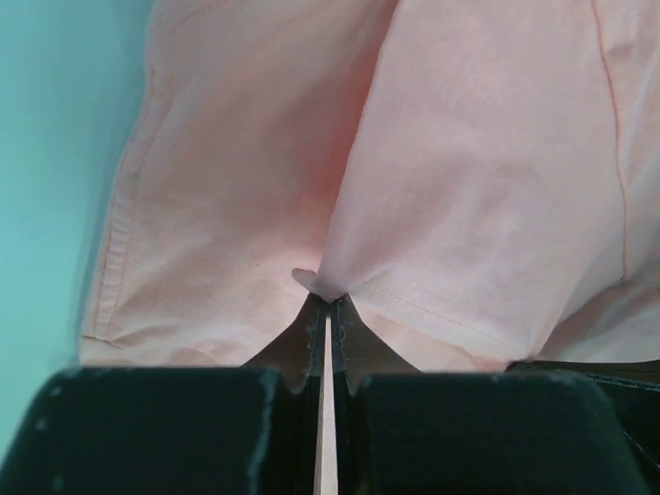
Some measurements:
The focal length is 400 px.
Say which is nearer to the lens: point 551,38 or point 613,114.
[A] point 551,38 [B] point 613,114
A
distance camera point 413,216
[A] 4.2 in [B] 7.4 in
B
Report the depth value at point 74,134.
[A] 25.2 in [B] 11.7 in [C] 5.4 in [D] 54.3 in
C
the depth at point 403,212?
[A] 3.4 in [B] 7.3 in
B
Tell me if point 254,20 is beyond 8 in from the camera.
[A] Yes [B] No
B
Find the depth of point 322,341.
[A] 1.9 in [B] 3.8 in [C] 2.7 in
B
